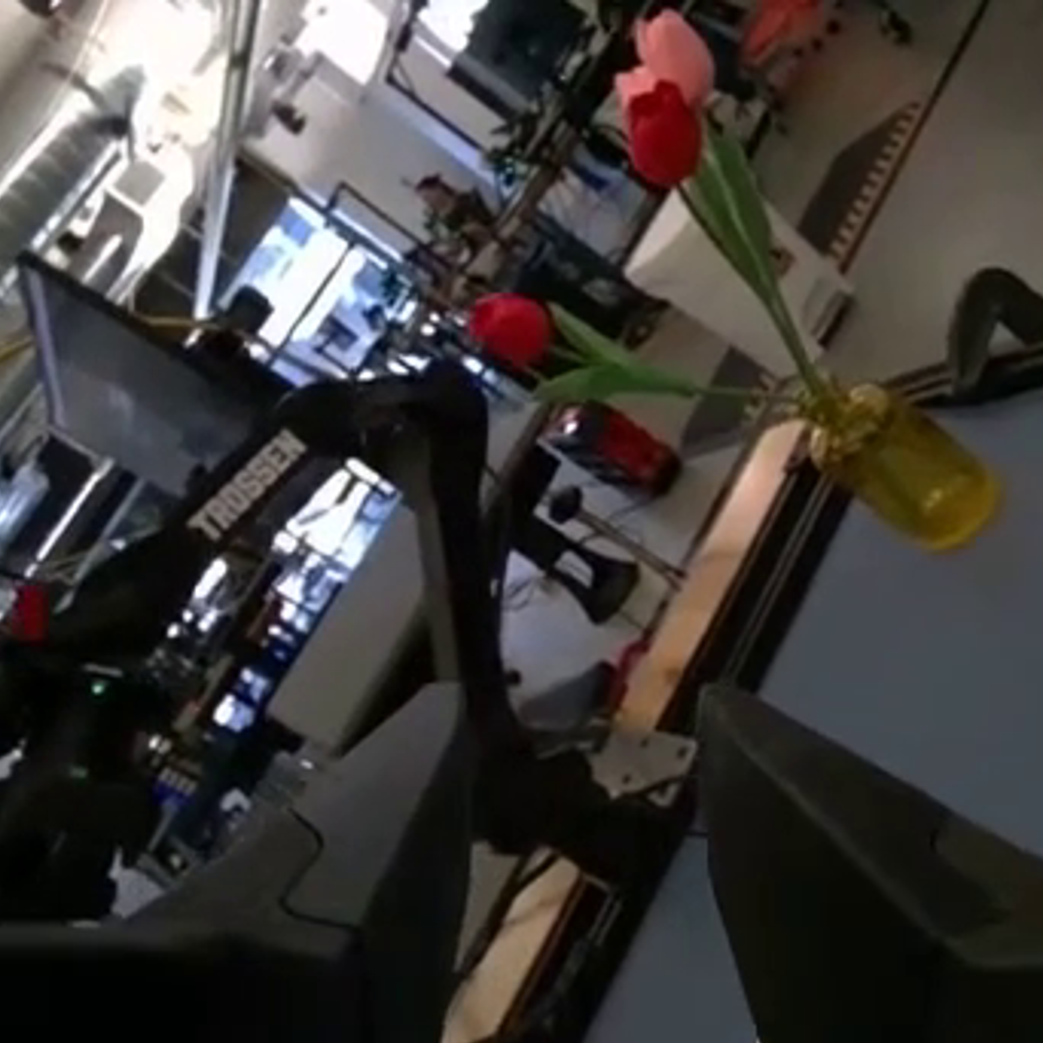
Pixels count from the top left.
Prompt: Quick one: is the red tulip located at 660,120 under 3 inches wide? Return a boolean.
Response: true

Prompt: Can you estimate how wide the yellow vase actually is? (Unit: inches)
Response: 2 inches

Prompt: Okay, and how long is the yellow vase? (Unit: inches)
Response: 4 inches

